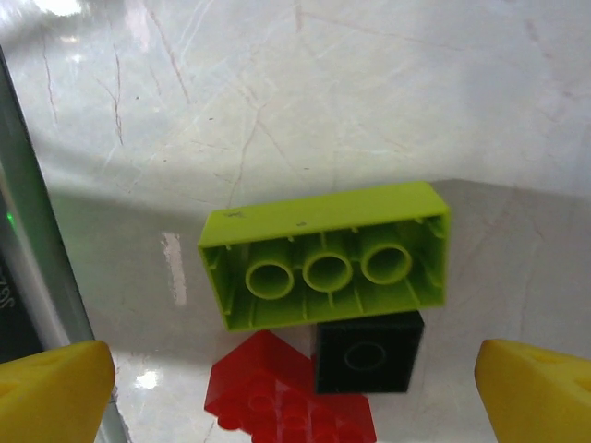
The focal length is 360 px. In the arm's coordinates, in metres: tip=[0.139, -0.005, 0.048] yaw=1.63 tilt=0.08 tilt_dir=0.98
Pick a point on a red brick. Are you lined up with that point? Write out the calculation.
Red brick: pixel (286, 406)
Where the gripper would land: (289, 319)
Offset right in the picture ≈ -0.002 m
Offset up in the picture ≈ -0.045 m
Picture right, in the arm's axes = (cos(yaw), sin(yaw)) = (cos(1.63), sin(1.63)) = (-0.059, 0.998)
Picture up, in the arm's axes = (-sin(yaw), cos(yaw)) = (-0.998, -0.059)
Move = offset right · picture right + offset up · picture up = -0.002 · (-0.059, 0.998) + (-0.045) · (-0.998, -0.059) = (0.045, 0.001) m
Goal = tip + move = (0.139, -0.005) + (0.045, 0.001) = (0.184, -0.004) m
Length of the move = √(0.045² + 0.001²) = 0.045 m
Lined up (within 0.02 m)? 0.045 ≥ 0.02, so no
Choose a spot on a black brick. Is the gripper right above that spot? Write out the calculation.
Black brick: pixel (369, 355)
Where the gripper would land: (289, 319)
Offset right in the picture ≈ 0.025 m
Offset up in the picture ≈ -0.017 m
Picture right, in the arm's axes = (cos(yaw), sin(yaw)) = (cos(1.63), sin(1.63)) = (-0.059, 0.998)
Picture up, in the arm's axes = (-sin(yaw), cos(yaw)) = (-0.998, -0.059)
Move = offset right · picture right + offset up · picture up = 0.025 · (-0.059, 0.998) + (-0.017) · (-0.998, -0.059) = (0.015, 0.026) m
Goal = tip + move = (0.139, -0.005) + (0.015, 0.026) = (0.154, 0.021) m
Length of the move = √(0.015² + 0.026²) = 0.030 m
Lined up (within 0.02 m)? 0.030 ≥ 0.02, so no
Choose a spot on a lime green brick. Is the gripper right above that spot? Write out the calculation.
Lime green brick: pixel (325, 235)
Where the gripper would land: (289, 319)
Offset right in the picture ≈ 0.010 m
Offset up in the picture ≈ 0.024 m
Picture right, in the arm's axes = (cos(yaw), sin(yaw)) = (cos(1.63), sin(1.63)) = (-0.059, 0.998)
Picture up, in the arm's axes = (-sin(yaw), cos(yaw)) = (-0.998, -0.059)
Move = offset right · picture right + offset up · picture up = 0.010 · (-0.059, 0.998) + 0.024 · (-0.998, -0.059) = (-0.025, 0.009) m
Goal = tip + move = (0.139, -0.005) + (-0.025, 0.009) = (0.114, 0.004) m
Length of the move = √((-0.025)² + 0.009²) = 0.027 m
Lined up (within 0.02 m)? 0.027 ≥ 0.02, so no
